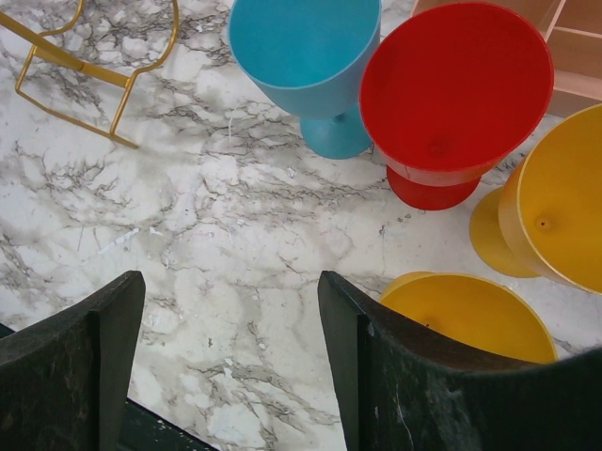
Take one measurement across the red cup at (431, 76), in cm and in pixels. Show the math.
Real size ≈ 8.2 cm
Edges: (389, 34), (508, 153)
Apparent size = √((508 - 389)² + (153 - 34)²) = 168 px
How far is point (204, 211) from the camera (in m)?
0.417
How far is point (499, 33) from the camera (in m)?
0.194
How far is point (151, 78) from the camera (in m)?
0.453
